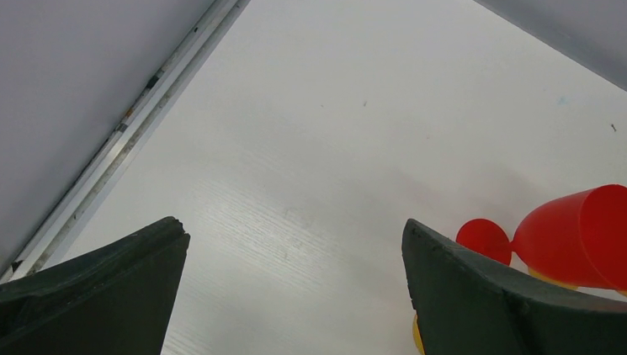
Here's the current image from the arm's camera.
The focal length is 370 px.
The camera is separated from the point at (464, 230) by 0.444 m.
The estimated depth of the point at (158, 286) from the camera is 0.120 m.
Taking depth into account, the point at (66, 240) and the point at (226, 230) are 0.163 m apart.
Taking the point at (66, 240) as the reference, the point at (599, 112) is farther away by 0.169 m.
